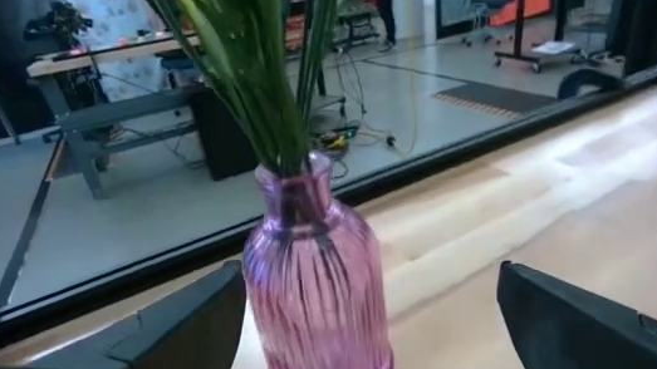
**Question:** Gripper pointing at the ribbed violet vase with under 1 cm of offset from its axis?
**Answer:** No

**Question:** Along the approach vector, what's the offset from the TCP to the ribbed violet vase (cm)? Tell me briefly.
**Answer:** The approach depth from the fingertips to the ribbed violet vase is about 4.2 cm.

